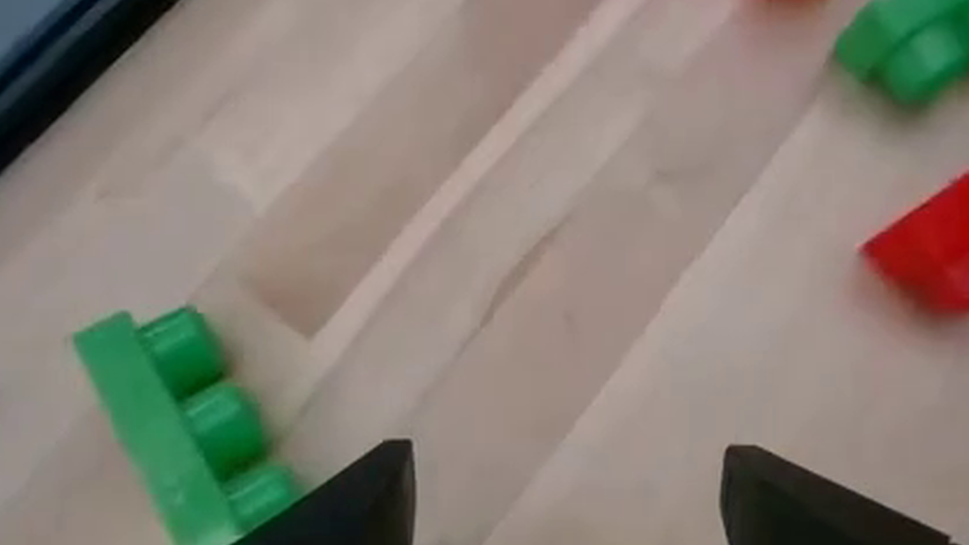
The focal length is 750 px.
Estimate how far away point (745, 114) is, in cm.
29.4
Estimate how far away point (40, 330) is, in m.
0.279
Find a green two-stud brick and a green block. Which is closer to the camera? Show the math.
Green two-stud brick: at (184, 413), depth ≈ 23.9 cm
Green block: at (951, 17), depth ≈ 27.4 cm
Compare the depths: 23.9 < 27.4
Answer: green two-stud brick
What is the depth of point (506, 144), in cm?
29.3
